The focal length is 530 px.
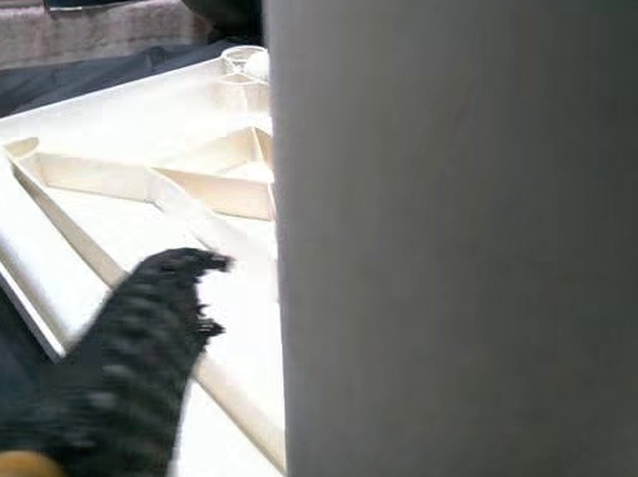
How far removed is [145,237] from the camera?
1.083ft

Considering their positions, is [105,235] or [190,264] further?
[105,235]

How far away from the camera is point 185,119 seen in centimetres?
48.2

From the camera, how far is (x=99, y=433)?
0.205ft

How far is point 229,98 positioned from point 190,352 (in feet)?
1.507

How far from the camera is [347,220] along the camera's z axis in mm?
59

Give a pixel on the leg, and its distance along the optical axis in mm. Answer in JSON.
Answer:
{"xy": [478, 242], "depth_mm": 52}

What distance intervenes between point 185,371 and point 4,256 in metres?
0.270

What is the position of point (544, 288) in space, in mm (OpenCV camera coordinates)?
(22, 5, 52)

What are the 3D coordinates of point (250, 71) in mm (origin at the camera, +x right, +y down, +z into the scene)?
(-70, -171, 532)

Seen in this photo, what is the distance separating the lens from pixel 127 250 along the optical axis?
319 mm

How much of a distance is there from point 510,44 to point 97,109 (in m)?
0.490

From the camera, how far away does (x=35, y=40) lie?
3.026 feet

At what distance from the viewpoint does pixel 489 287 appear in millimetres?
53

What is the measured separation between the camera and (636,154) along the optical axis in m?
0.047

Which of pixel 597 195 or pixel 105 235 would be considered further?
pixel 105 235
